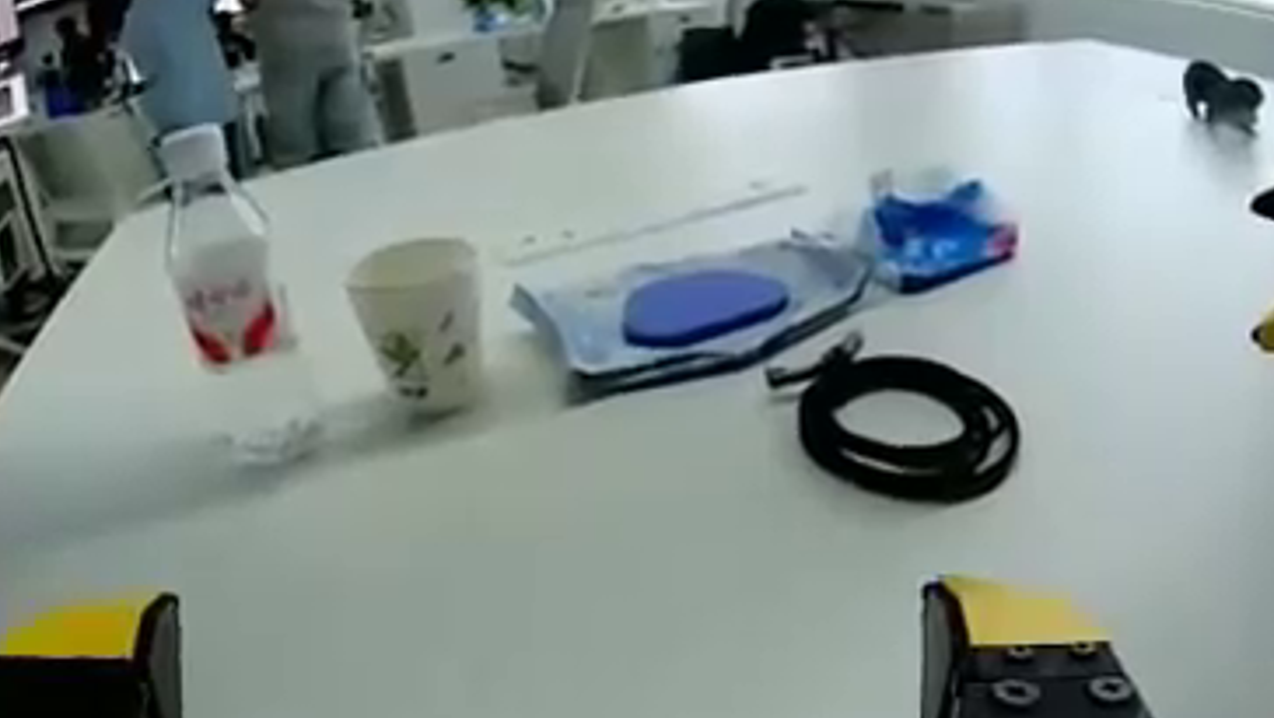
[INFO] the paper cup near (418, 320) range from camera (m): 0.37
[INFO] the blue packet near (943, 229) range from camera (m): 0.49
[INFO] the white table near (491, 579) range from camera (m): 0.28
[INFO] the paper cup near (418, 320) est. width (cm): 6
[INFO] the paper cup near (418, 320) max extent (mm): 97
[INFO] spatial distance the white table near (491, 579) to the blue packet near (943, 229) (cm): 42
